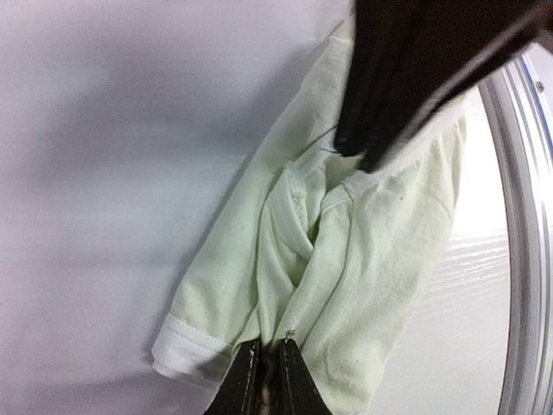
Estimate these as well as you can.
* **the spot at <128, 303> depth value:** 90mm.
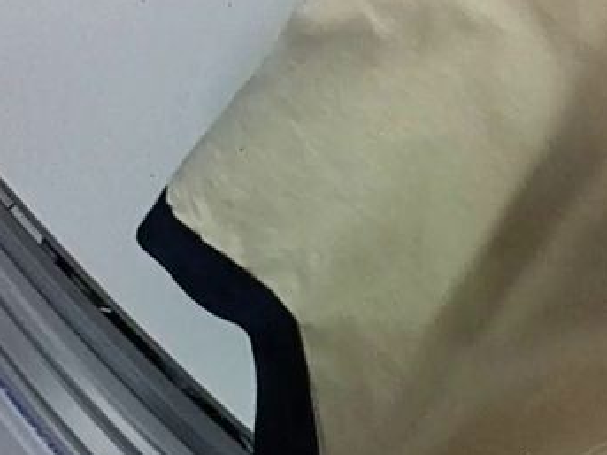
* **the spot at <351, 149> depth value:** 141mm.
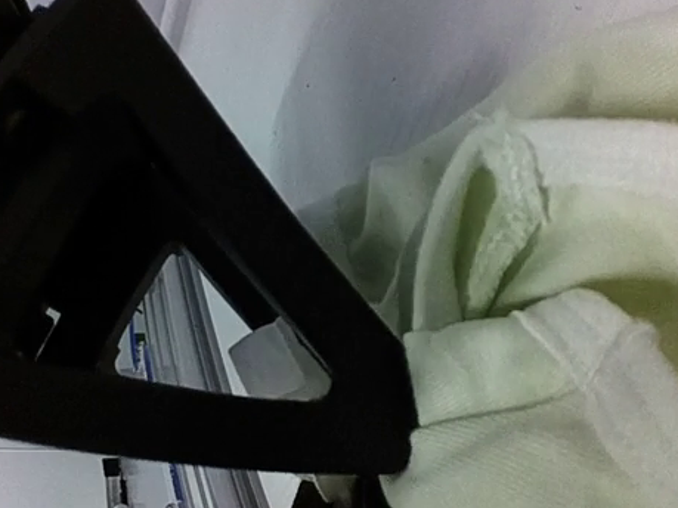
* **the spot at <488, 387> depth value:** 65mm.
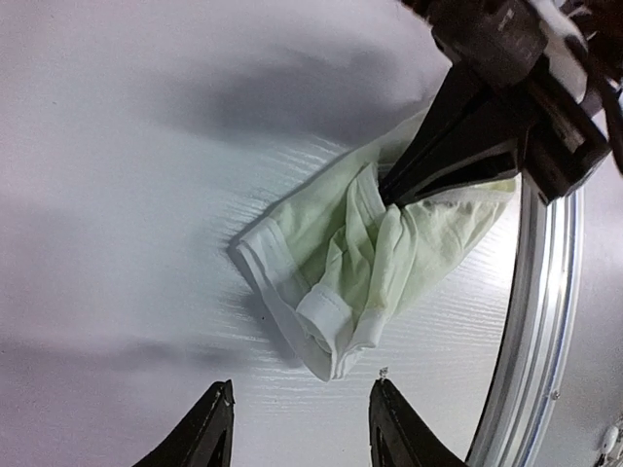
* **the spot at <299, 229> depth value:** 150mm.
